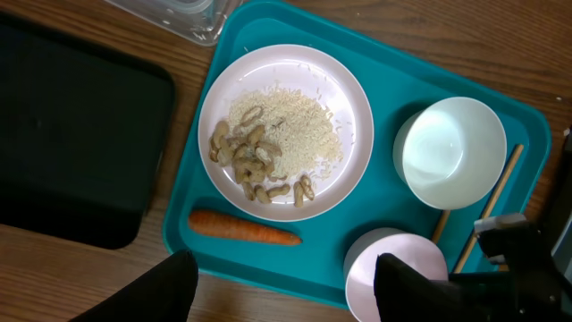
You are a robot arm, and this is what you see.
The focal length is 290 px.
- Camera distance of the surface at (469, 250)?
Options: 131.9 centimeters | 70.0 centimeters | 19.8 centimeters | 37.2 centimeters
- 37.2 centimeters
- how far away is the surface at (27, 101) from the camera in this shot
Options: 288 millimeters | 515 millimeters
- 288 millimeters
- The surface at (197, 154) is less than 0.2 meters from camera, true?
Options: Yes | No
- No
